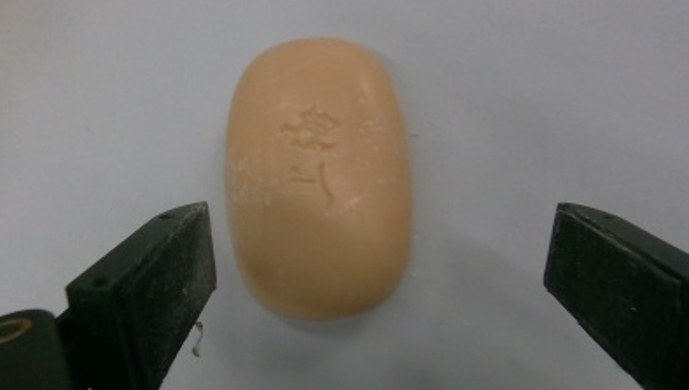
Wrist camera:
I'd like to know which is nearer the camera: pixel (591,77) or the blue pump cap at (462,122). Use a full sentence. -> No blue pump cap in view, so I can't say.
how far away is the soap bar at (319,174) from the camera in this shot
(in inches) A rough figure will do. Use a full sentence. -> By my estimate, the soap bar at (319,174) is 4 inches from the camera.
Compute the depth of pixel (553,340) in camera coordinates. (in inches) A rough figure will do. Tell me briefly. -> The camera sees pixel (553,340) at a depth of 5 inches.
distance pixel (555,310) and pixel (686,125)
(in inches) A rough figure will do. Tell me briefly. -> Pixel (555,310) and pixel (686,125) are 3 inches apart.
